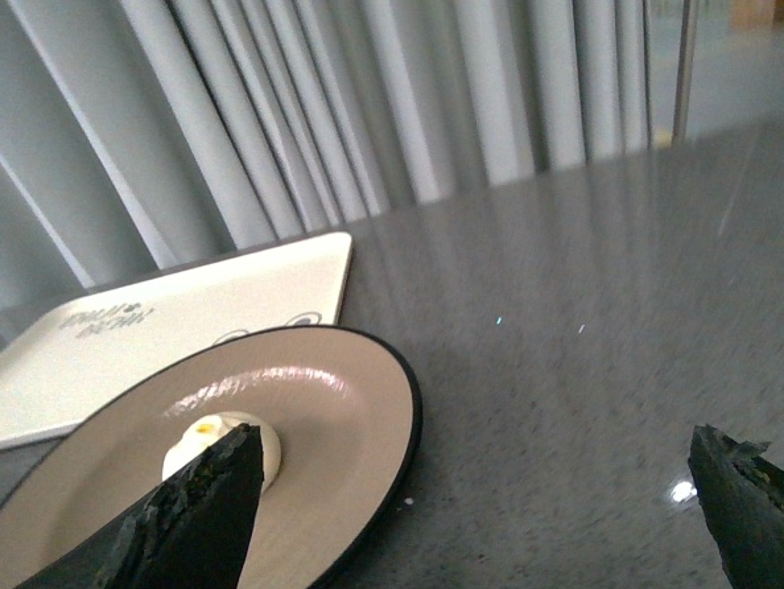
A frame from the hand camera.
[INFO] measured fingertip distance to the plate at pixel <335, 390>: 23.7 centimetres.
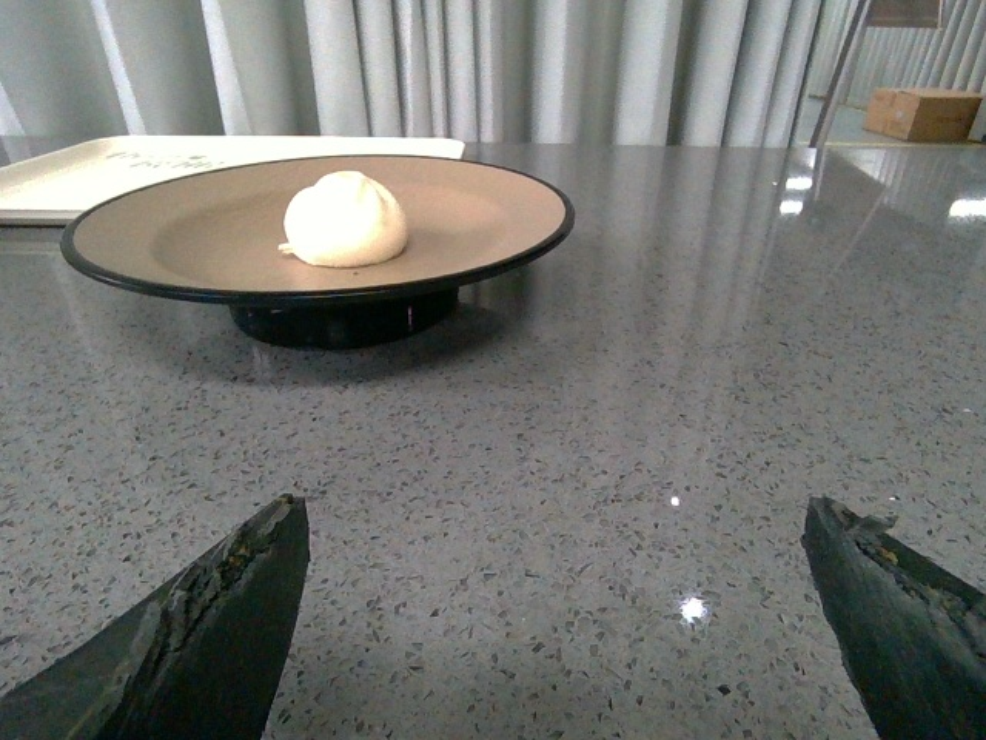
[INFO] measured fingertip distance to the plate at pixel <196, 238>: 26.3 centimetres.
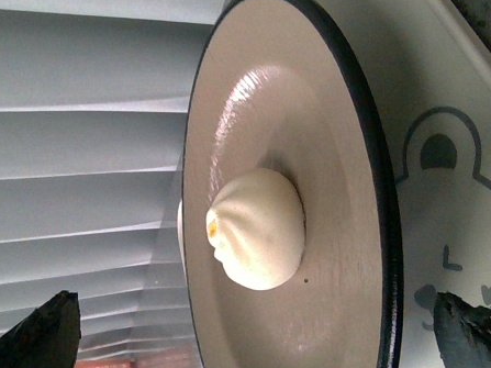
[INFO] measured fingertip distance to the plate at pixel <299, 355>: 11.7 centimetres.
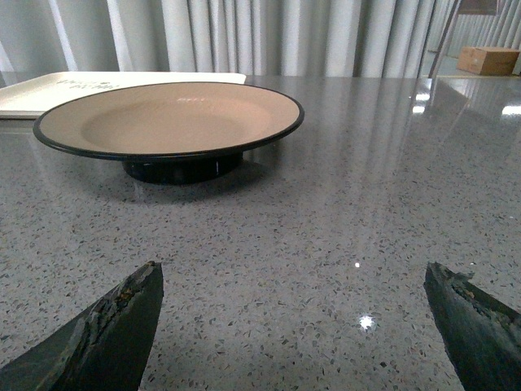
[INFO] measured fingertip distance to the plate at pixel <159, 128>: 27.0 centimetres.
